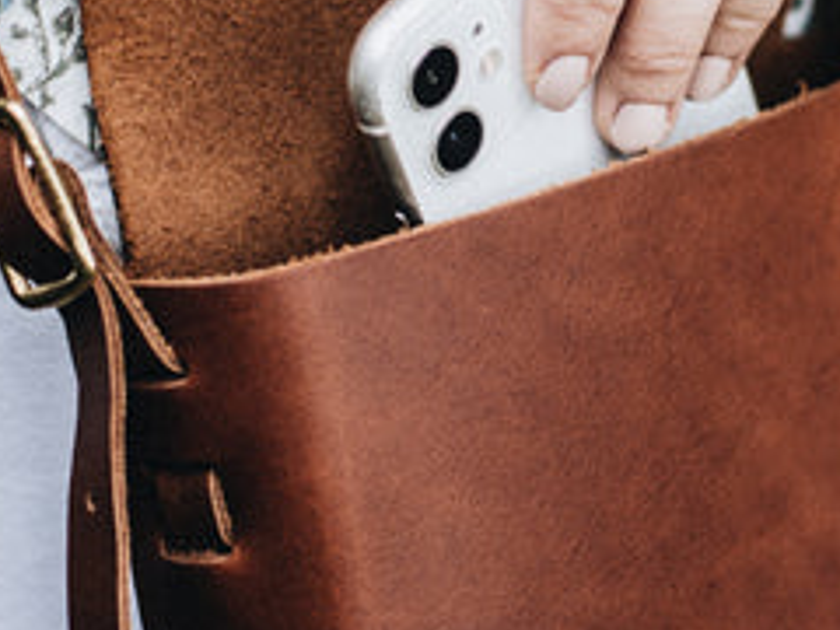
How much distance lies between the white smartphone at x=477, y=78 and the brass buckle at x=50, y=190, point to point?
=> 8.6cm.
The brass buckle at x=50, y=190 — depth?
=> 70.4cm.
